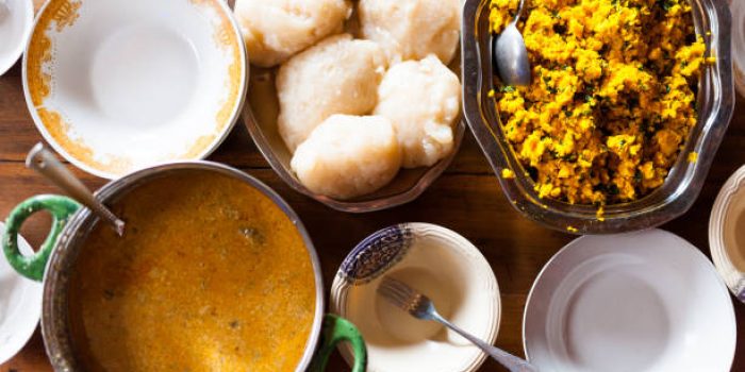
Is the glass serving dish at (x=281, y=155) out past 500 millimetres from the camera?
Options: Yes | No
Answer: Yes
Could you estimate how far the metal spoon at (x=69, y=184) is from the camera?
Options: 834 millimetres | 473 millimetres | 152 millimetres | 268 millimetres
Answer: 834 millimetres
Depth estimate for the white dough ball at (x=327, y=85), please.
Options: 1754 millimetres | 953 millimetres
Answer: 953 millimetres
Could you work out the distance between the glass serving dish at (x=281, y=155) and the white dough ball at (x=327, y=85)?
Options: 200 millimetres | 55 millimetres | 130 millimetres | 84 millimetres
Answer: 84 millimetres
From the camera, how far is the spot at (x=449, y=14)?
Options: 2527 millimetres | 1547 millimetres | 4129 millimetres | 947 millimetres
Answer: 947 millimetres
